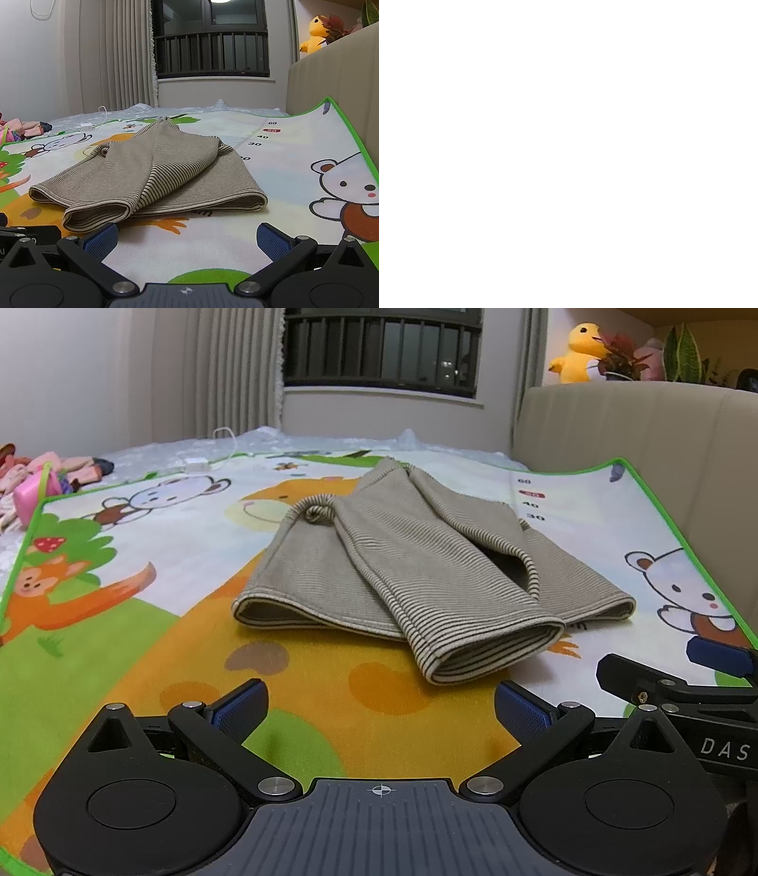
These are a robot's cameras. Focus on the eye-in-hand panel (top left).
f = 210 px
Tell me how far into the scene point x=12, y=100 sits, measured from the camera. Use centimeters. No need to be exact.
128 cm.

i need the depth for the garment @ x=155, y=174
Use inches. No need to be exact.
9 in.

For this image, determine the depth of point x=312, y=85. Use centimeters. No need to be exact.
71 cm.

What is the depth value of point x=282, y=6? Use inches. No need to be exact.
67 in.

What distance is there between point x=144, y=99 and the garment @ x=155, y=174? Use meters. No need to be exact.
2.30 m.

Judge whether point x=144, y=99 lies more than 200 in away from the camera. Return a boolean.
False

